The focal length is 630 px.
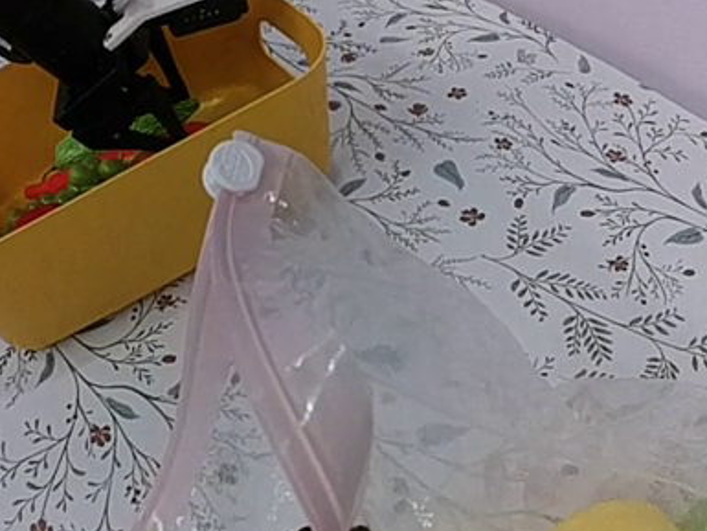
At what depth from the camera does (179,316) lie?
16.03 inches

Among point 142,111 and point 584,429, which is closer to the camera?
point 584,429

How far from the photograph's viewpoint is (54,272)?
341 mm

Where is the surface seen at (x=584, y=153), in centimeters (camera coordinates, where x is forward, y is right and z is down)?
(46.0, 18.1, -8.5)

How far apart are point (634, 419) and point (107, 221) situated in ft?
1.048

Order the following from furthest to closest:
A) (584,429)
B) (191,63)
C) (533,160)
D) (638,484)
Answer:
(191,63) → (533,160) → (584,429) → (638,484)

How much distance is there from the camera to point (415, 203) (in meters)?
0.446

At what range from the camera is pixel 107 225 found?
34.0cm

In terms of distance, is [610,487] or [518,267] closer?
[610,487]

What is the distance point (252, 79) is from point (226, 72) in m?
0.027

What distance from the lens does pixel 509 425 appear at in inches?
13.22

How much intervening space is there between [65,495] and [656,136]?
501 mm

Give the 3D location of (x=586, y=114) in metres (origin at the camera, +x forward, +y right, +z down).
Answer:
(0.487, 0.195, -0.123)

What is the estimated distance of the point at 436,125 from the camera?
49.6 centimetres

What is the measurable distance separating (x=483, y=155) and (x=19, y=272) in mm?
338

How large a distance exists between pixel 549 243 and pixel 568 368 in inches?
3.73

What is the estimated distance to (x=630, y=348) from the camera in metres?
0.354

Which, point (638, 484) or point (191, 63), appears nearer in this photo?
point (638, 484)

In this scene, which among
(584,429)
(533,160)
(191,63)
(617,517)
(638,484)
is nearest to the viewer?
(617,517)

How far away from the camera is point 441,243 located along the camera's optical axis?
16.57 inches

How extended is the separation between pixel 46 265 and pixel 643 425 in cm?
35.2

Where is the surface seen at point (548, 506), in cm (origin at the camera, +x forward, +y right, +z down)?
(30.0, 10.2, 12.6)

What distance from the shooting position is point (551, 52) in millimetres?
546
